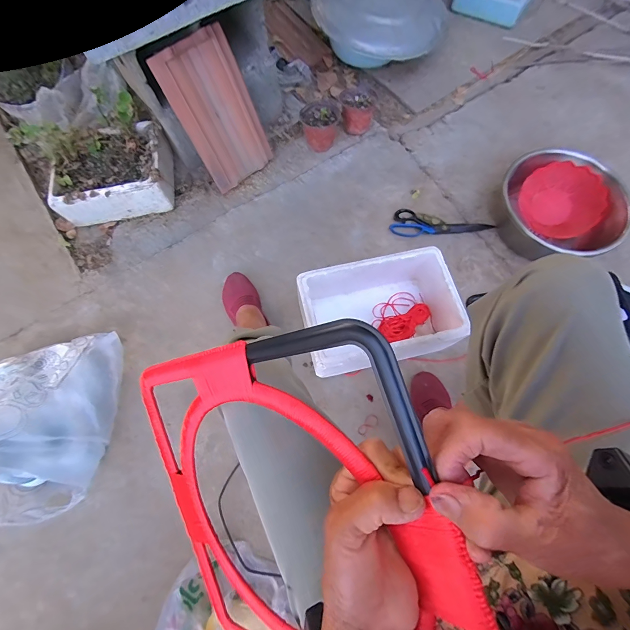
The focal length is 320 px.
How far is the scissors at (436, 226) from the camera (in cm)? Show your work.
Edges: (396, 211), (493, 228)
Physical size across the line of sight ≈ 28.3 cm
Apparent size = √((493 - 396)² + (228 - 211)²) = 98 px
Distance = focal length · physical size / apparent size = 320 · 28.3 / 98 = 92.4 cm
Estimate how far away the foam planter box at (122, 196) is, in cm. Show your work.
Edges: (49, 176), (173, 176)
Physical size across the line of sight ≈ 36.3 cm
Apparent size = 173 - 49 = 124 px
Distance = focal length · physical size / apparent size = 320 · 36.3 / 124 = 93.7 cm
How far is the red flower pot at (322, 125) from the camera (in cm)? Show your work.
Edges: (320, 99), (320, 152)
Physical size across the line of sight ≈ 16.9 cm
Apparent size = 152 - 99 = 53 px
Distance = focal length · physical size / apparent size = 320 · 16.9 / 53 = 102.0 cm
